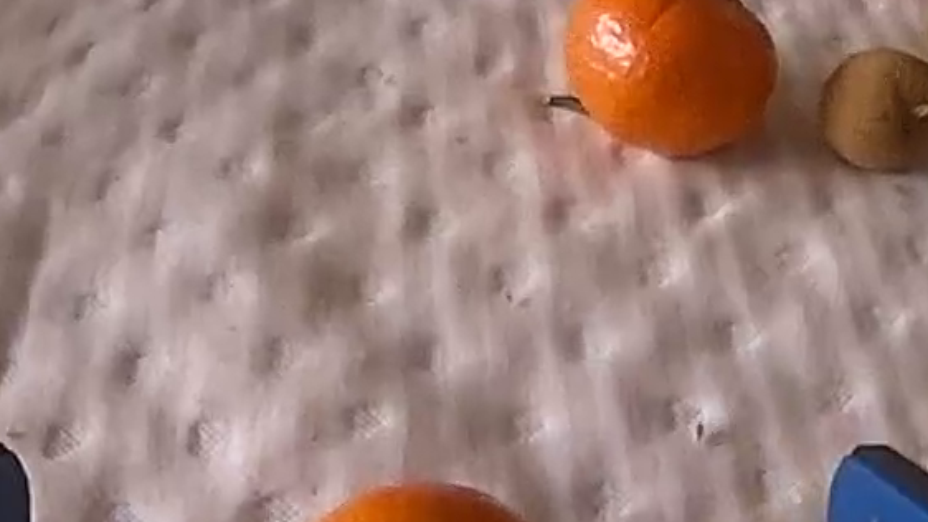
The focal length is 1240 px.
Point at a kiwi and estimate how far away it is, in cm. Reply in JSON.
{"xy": [889, 106], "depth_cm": 21.4}
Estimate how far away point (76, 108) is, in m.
0.255
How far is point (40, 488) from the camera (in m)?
0.185
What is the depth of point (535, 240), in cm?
21.9
